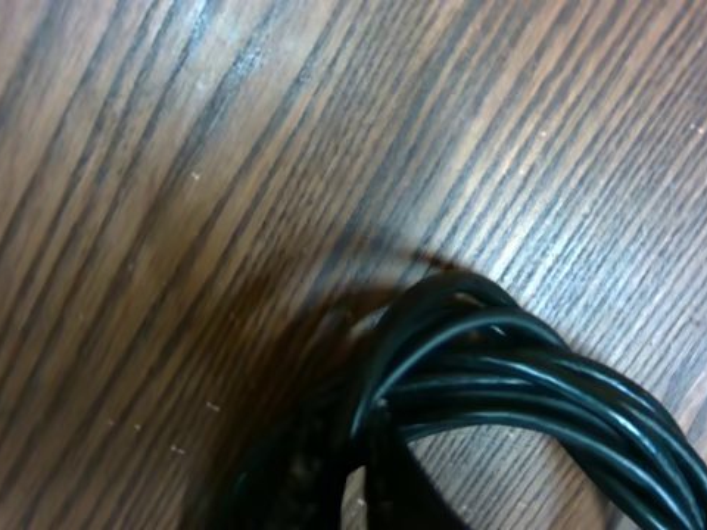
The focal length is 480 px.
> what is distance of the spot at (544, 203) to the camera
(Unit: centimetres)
It's 10.3 centimetres away.
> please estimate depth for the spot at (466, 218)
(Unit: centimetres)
The spot at (466, 218) sits about 10.1 centimetres away.
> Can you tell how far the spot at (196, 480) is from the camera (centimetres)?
Estimated at 10.6 centimetres.
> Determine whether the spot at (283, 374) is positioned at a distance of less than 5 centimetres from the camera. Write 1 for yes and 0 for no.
0
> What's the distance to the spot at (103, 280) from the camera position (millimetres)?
Approximately 93 millimetres.
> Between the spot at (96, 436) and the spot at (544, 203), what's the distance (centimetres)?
Just about 10.8 centimetres.
